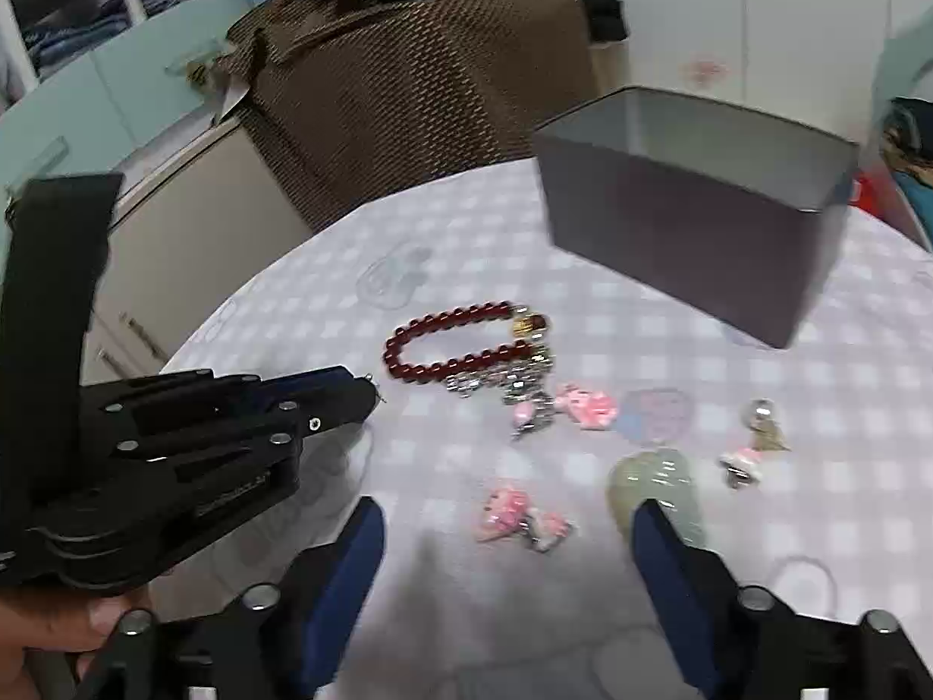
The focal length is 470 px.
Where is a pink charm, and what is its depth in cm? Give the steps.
Position in the image: (505, 508)
Edge pixels: (494, 540), (512, 488)
Size in the image = √((512 − 494)² + (540 − 488)²) = 55 px
True size ≈ 1.9 cm
Distance from the camera = focal length × true size ÷ size in the image = 470 × 1.9 ÷ 55 = 16.2 cm
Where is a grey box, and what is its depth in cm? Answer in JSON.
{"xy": [711, 203], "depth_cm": 15.5}
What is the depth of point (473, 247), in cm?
26.9
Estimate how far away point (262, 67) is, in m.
0.61
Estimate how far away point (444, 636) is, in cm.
13.6
